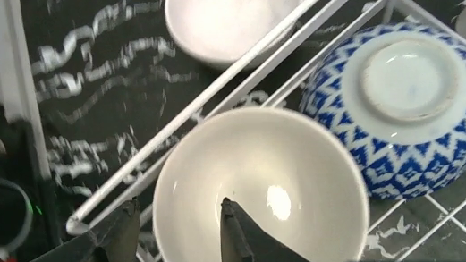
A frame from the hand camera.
Of the glazed blue-white patterned bowl at (399,114) and the dish rack at (256,78), which is nearer to your fingertips? -> The dish rack
